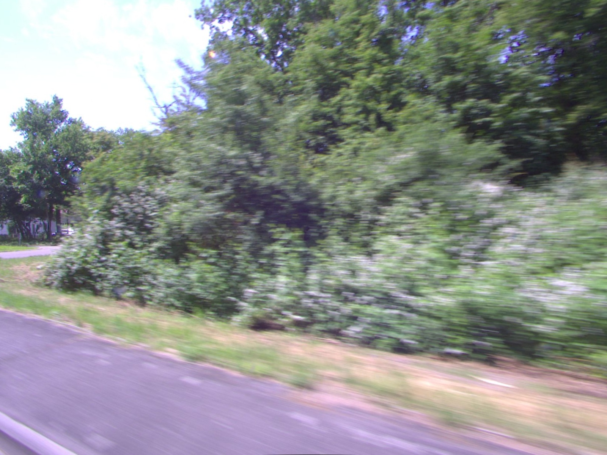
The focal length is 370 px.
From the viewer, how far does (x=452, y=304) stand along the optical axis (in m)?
6.09

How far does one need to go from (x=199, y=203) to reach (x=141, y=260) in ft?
6.98

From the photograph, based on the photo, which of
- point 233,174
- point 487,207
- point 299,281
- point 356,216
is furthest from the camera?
point 233,174

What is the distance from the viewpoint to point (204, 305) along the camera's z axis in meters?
8.68

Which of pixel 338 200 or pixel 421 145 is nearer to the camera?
pixel 421 145

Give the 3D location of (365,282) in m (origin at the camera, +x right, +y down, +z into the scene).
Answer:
(1.12, 0.95, 6.67)

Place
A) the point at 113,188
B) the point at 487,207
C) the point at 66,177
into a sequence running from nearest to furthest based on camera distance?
the point at 487,207 → the point at 113,188 → the point at 66,177

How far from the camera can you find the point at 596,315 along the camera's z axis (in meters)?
4.82

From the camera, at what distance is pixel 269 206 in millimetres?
9895

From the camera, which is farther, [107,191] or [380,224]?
[107,191]

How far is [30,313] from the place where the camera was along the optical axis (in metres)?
6.44

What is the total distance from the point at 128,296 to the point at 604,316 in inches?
402

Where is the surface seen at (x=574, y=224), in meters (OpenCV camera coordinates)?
(5.00, -0.06, 6.81)

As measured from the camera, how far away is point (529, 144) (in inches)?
507

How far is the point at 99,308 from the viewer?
690 centimetres

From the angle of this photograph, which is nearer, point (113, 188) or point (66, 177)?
point (113, 188)

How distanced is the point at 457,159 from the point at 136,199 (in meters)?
9.05

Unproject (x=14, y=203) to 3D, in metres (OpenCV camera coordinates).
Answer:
(-33.14, -2.63, 43.12)

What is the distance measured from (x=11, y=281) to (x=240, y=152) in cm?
904

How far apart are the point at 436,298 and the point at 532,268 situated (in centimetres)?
177

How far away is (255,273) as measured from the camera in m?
8.73

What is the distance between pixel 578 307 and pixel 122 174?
12.1 metres

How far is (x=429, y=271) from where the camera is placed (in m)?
6.93
